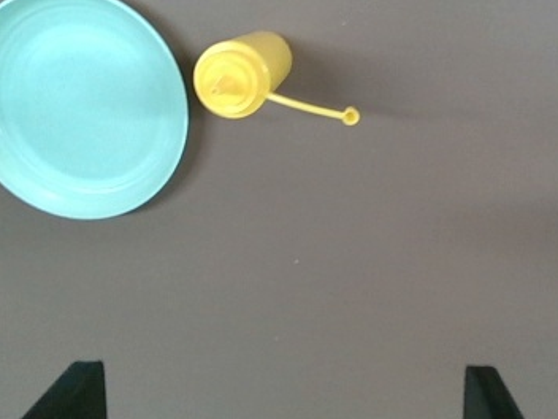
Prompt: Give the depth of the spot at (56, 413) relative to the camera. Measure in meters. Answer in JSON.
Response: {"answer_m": 0.132}

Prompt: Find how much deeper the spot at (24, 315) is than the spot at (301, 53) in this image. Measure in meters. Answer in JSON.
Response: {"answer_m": 0.133}

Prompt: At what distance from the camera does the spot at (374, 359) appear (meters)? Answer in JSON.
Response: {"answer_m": 0.593}

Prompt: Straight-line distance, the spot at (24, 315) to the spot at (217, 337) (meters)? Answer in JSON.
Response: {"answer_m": 0.194}

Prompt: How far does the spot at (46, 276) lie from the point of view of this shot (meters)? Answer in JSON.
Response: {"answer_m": 0.617}

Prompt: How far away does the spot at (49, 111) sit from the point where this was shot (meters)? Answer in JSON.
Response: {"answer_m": 0.550}

